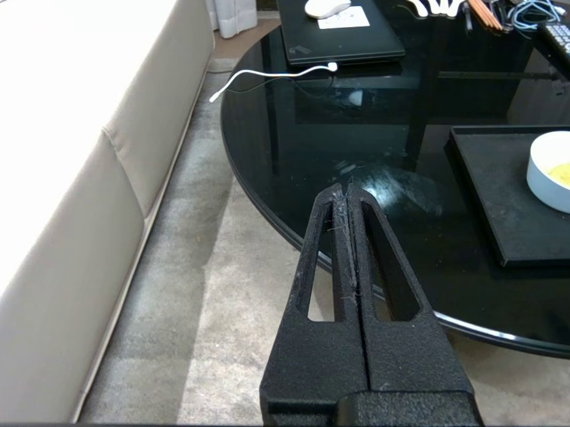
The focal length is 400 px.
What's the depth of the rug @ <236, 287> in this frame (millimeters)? 959 mm
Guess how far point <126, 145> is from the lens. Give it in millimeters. 798 mm
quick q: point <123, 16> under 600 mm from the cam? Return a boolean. false
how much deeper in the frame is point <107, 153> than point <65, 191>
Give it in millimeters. 135 mm
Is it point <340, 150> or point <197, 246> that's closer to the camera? point <340, 150>
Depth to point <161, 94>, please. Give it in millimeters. 983 mm
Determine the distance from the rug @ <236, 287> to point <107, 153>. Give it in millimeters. 414 mm
